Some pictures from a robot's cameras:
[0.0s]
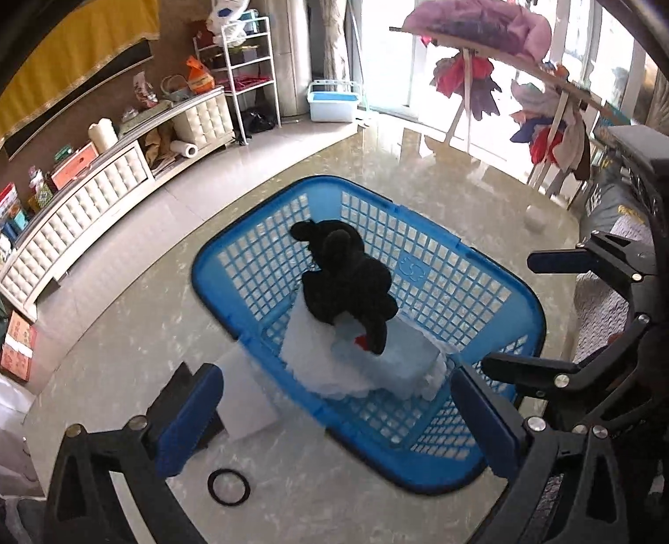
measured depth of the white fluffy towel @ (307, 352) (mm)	223
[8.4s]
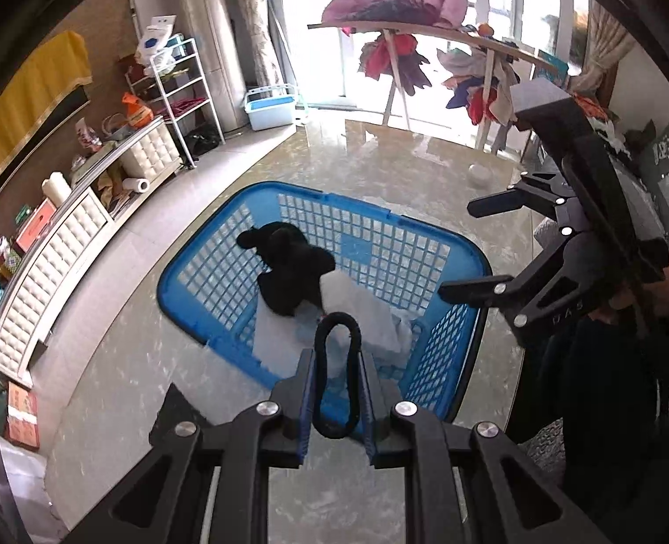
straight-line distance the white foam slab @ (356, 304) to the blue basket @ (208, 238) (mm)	156
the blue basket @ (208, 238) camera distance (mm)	242
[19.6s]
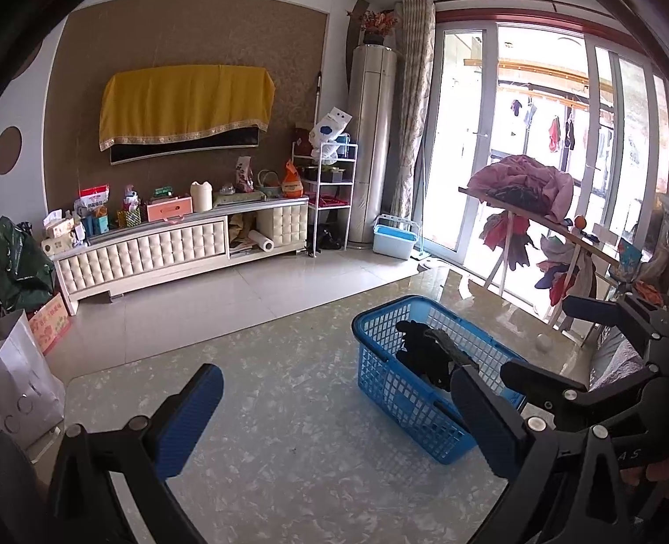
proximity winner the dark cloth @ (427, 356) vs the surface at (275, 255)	dark cloth @ (427, 356)
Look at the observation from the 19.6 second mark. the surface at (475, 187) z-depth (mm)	862
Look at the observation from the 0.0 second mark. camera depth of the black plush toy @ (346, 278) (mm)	209
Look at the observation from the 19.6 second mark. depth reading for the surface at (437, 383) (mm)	348
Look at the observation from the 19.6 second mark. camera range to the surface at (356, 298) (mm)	657
